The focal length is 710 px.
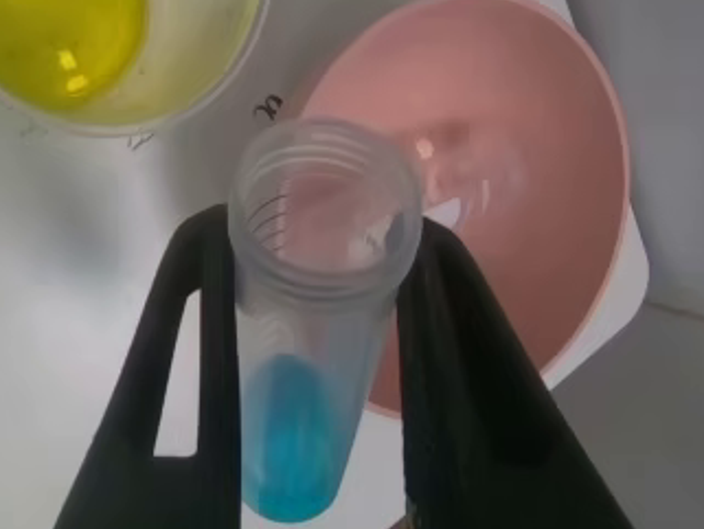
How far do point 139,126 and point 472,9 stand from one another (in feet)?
0.400

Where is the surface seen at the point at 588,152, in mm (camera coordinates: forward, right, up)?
(292, 91, 44)

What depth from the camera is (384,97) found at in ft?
0.935

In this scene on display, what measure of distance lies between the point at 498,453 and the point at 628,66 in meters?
0.309

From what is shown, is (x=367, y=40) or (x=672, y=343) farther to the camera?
(x=672, y=343)

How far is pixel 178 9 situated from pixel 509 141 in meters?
0.144

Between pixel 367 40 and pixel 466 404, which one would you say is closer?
pixel 466 404

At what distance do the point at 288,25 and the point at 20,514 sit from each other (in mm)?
222

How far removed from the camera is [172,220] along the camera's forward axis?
0.274m

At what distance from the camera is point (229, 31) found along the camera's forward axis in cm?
26.8

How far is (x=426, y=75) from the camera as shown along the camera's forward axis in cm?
28.0

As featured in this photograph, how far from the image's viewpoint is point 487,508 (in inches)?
3.00

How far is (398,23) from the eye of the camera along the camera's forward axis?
226mm

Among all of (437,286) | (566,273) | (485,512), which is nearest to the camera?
(485,512)

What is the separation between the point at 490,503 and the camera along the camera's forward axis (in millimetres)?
76

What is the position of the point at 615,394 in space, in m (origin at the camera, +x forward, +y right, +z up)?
(0.505, 0.174, -0.087)

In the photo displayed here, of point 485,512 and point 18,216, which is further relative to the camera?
point 18,216

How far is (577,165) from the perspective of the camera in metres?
0.298

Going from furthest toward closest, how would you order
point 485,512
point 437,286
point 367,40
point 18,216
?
point 18,216 > point 367,40 > point 437,286 > point 485,512

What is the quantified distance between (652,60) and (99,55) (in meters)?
0.242

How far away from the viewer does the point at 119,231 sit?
26.4 cm

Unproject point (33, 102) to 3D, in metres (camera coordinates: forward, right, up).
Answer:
(0.234, -0.110, 0.056)

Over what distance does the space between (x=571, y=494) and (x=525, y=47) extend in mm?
218
